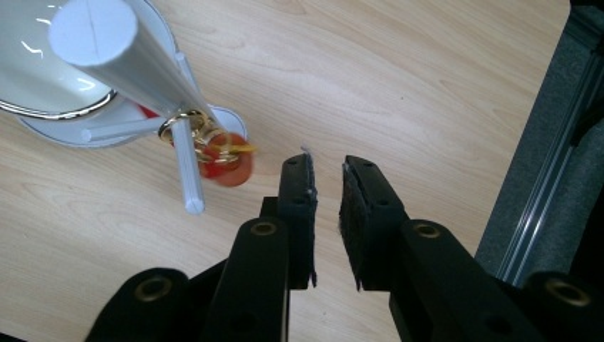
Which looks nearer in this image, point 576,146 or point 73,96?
point 73,96

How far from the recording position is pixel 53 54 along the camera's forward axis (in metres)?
0.29

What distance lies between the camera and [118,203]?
0.31 meters

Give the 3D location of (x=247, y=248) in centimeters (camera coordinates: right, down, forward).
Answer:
(-1.2, 1.7, 6.7)

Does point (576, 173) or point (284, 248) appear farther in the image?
point (576, 173)

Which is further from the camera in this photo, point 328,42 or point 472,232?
point 472,232

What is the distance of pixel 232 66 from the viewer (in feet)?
1.08

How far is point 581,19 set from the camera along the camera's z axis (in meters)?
1.13

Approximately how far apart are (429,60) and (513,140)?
0.467 ft

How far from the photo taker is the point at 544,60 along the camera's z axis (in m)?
0.38

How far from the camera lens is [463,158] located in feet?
1.19

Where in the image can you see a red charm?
(230, 170)

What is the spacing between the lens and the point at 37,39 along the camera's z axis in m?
0.29

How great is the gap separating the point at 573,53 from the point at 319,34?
1285 millimetres

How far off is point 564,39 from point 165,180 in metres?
1.45

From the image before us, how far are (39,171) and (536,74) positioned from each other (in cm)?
56.6

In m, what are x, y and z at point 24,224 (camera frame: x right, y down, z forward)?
(-0.273, 0.053, 0.304)

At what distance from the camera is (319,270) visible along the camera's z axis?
34.2 centimetres

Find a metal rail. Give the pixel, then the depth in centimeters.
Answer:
(549, 171), 113.8 centimeters
